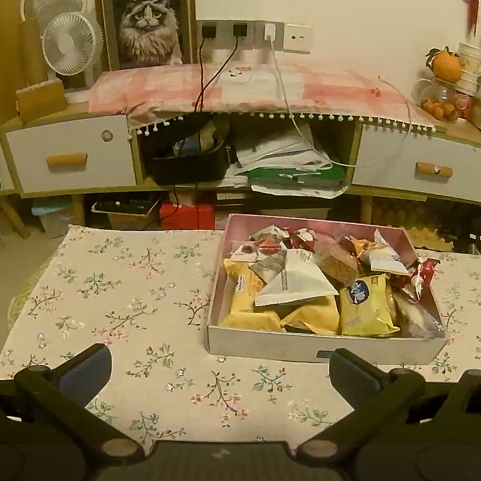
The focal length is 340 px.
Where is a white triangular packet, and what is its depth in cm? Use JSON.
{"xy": [297, 279], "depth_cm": 31.3}
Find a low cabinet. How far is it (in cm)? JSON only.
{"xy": [71, 159], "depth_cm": 78.1}
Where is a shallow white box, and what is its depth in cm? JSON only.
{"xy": [277, 346], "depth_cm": 31.6}
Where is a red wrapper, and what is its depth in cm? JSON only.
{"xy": [420, 278], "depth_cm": 32.6}
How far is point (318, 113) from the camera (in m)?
0.686
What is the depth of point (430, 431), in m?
0.057
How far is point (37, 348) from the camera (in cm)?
32.9
